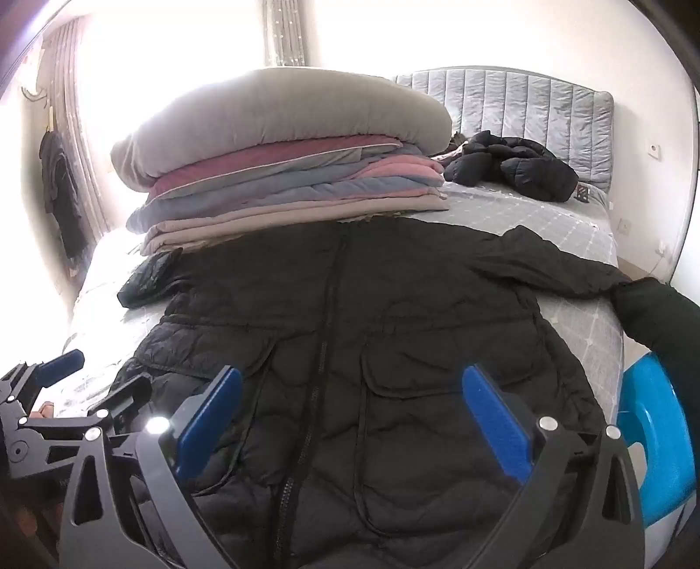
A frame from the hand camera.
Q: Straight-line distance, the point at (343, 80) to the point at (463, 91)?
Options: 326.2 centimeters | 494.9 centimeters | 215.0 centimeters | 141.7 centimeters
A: 141.7 centimeters
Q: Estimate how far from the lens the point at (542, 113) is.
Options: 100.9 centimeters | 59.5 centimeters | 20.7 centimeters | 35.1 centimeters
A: 100.9 centimeters
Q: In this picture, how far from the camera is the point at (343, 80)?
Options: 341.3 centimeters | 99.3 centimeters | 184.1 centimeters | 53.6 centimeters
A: 53.6 centimeters
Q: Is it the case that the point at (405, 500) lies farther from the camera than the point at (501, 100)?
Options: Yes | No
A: No
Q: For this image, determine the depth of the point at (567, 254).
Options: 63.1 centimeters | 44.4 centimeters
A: 44.4 centimeters
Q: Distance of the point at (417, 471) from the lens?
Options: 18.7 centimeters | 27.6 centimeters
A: 18.7 centimeters
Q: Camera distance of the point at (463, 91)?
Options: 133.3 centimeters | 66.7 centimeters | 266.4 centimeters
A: 133.3 centimeters
